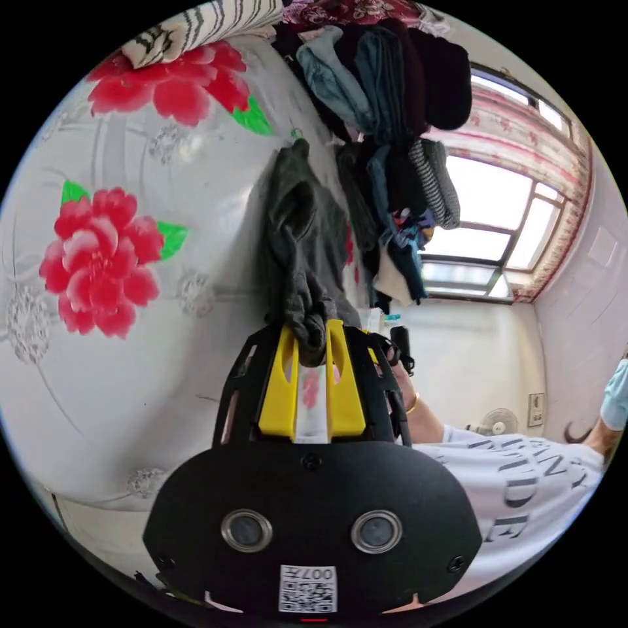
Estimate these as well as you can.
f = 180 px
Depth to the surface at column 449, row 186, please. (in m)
I'd say 0.395m.
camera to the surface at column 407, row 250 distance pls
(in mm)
About 706mm.
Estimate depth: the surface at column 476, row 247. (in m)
Maybe 2.035m.
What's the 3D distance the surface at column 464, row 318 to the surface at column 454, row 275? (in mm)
Just about 712mm.
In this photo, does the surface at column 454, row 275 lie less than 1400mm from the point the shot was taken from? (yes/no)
no
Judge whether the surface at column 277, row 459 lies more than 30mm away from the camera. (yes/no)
yes
